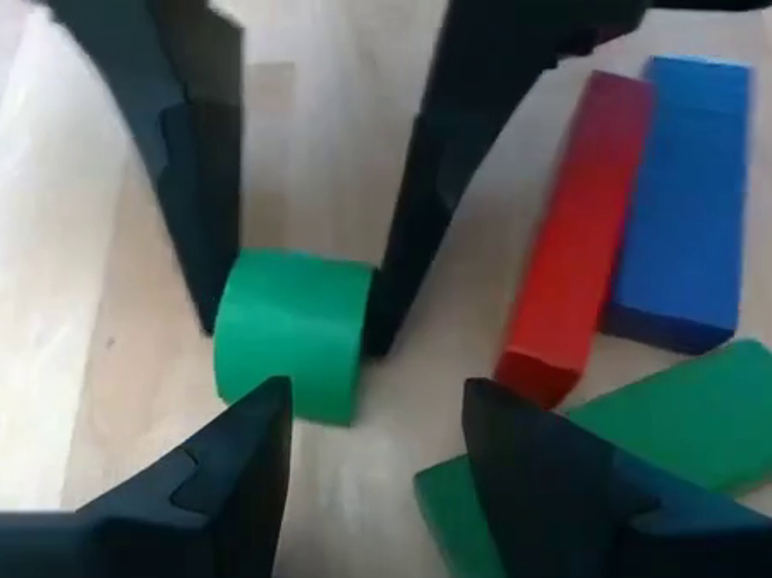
How far does the hand have to reach forward to get level with the green block at (x=290, y=318), in mm? Answer: 11
hand lined up w/ the green block at (x=290, y=318) to within 10 mm? Answer: no
The distance from the gripper fingertips to the blue bar at (x=675, y=297) is what, in mm? Answer: 65
